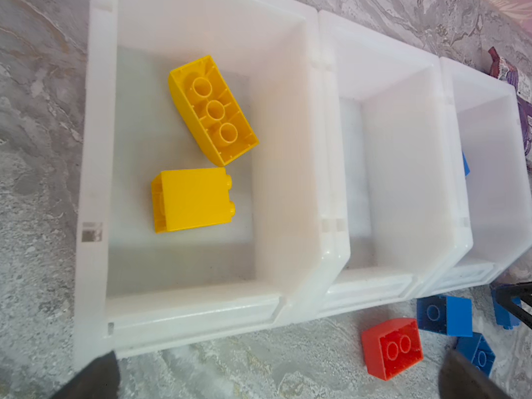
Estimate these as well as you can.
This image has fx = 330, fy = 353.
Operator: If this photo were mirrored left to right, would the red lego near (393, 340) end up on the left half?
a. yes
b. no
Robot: a
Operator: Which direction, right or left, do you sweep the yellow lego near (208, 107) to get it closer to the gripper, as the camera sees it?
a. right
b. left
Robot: a
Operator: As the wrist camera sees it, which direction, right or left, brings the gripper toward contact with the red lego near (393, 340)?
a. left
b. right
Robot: b
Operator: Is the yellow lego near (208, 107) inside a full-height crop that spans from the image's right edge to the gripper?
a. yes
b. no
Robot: b
